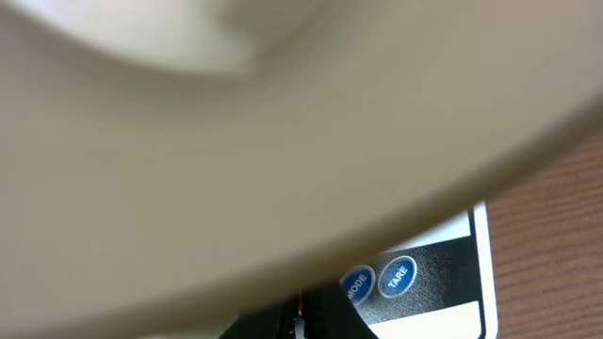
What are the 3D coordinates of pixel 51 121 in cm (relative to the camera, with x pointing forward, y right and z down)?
(8.8, -7.3, -1.4)

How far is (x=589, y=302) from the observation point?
0.125m

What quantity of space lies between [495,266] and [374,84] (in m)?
0.090

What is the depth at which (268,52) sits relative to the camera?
0.094 meters

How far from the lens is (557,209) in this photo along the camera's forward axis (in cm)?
12.6

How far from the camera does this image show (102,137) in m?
0.089

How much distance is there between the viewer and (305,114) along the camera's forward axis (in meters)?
0.095

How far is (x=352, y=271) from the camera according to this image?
10.1cm

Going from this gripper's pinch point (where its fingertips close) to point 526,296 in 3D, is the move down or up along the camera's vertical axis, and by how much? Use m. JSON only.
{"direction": "down", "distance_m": 0.018}

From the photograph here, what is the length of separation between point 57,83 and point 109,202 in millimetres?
38

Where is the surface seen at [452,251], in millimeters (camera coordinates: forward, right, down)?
(103, 50, 28)

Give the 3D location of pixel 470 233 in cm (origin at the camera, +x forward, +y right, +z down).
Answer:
(10.3, 5.6, 2.1)

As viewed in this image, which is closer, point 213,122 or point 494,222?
point 213,122

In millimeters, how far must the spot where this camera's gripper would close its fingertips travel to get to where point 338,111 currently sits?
53

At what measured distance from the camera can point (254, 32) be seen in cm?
9.4

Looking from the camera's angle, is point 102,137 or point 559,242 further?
point 559,242

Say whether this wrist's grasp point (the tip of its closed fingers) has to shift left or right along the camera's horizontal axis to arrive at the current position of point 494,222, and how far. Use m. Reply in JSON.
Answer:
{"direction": "right", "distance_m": 0.078}

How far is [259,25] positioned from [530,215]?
0.420 ft

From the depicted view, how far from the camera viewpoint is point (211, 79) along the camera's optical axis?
0.092 meters

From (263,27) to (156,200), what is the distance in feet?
0.202

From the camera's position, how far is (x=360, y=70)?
0.098 meters

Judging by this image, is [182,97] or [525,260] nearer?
[182,97]

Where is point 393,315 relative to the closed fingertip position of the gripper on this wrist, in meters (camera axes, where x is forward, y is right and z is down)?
(0.008, 0.031, 0.016)

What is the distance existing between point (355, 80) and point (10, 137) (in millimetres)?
102

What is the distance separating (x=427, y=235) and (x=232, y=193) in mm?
65
